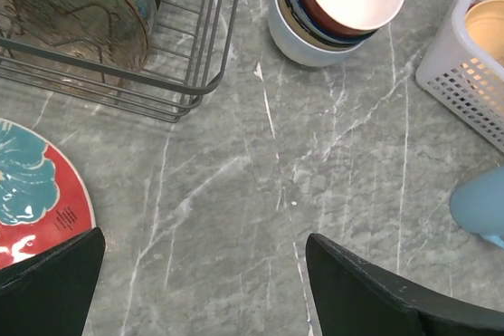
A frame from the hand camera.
Name the horizontal side of the plastic bin at (463, 77), as seen in the picture, where the gripper is. Answer: Left.
If the light blue mug at (479, 204) had to go to where the plastic bin at (463, 77) is, what would the move be in the camera's left/right, up/down and forward/back directions? Answer in centimeters. Answer: Left by 0.8 cm / up by 15.1 cm / forward by 1.3 cm.
